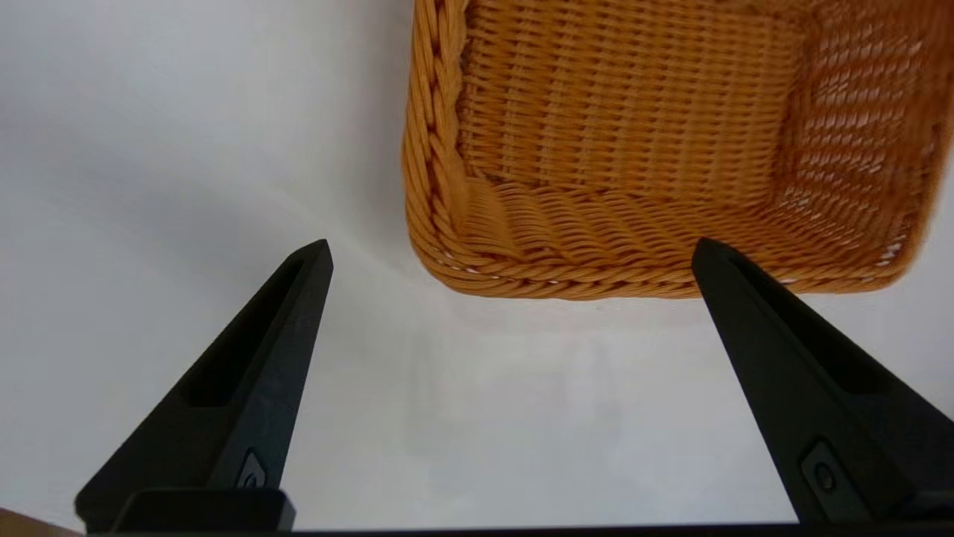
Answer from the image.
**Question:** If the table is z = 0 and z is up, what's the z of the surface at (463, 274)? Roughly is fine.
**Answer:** Its height is 9 centimeters.

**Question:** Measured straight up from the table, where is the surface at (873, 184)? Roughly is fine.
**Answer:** It's 7 centimeters up.

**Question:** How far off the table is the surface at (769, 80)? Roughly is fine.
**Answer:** Its height is 2 centimeters.

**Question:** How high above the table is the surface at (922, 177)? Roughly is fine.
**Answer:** It's 9 centimeters up.

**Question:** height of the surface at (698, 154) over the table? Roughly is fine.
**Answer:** Its height is 2 centimeters.

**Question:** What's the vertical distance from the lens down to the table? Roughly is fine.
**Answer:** The camera is at 26 centimeters.

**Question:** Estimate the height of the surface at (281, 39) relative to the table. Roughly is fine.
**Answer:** Its height is 0 centimeters.

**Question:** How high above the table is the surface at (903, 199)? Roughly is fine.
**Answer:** Its height is 9 centimeters.

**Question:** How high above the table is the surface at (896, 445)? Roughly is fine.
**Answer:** It's 22 centimeters up.

